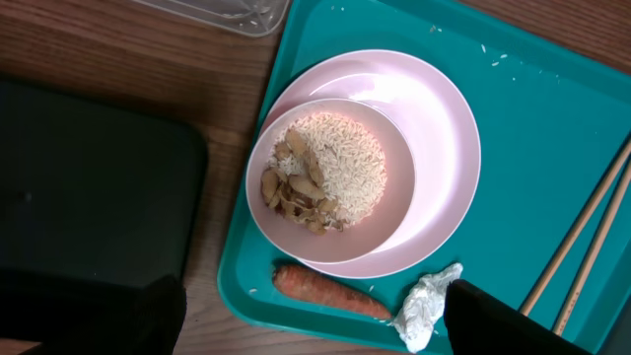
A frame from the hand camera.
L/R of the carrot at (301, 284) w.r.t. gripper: left
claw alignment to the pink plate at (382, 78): right 2.1 inches, then up 1.3 inches
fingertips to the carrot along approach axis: 5.1 inches
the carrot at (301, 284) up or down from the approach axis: down
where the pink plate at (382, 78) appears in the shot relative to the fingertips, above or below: above
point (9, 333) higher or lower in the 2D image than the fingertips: lower
